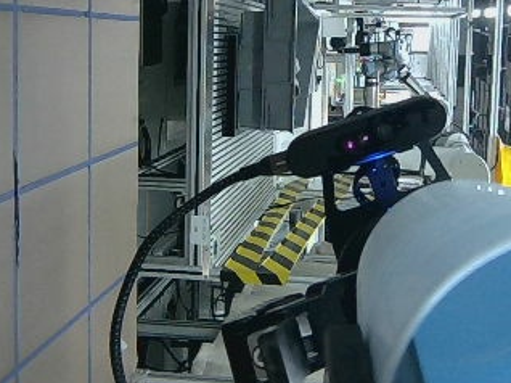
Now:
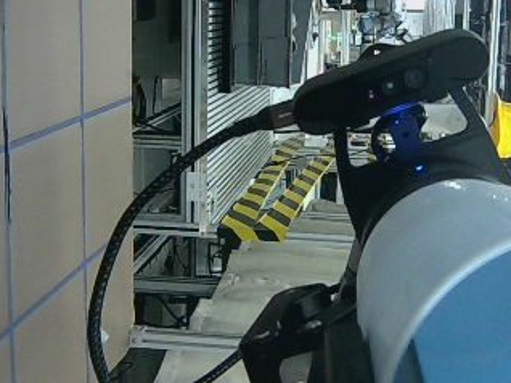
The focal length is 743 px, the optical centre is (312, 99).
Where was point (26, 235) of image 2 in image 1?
[33, 278]
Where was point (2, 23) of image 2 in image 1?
[15, 73]
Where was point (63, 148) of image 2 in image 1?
[70, 193]
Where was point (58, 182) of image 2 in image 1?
[65, 226]
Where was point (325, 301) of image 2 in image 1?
moved
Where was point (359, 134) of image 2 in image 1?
moved
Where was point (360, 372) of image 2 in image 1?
on the gripper
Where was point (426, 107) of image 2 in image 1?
moved
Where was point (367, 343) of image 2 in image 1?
on the gripper
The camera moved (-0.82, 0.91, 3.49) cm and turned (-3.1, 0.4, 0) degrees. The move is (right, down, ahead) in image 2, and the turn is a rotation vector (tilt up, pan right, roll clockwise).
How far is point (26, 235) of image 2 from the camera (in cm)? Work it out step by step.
In image 1: (33, 278)
Lens distortion: small
Corrected for the turn = (33, 278) rotated by (3.1, -0.4, 0) degrees = (30, 236)
Disparity in x = 30 - 26 = 4 px, too small to triangulate
Depth by eye: about 101.3 cm
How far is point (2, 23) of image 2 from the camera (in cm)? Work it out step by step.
In image 1: (15, 73)
Lens distortion: small
Corrected for the turn = (15, 73) rotated by (3.1, -0.4, 0) degrees = (8, 33)
Disparity in y = 33 - 23 = 10 px
Pixels from centre = 33 - 99 = -66 px
Depth = (focal length * move down - pixels from centre * move ahead) / disparity = (743 * 0.91 - (-66) * 3.49) / 10 = (676.13 - (-230.34)) / 10 = 906.47 / 10 = 90.6 cm
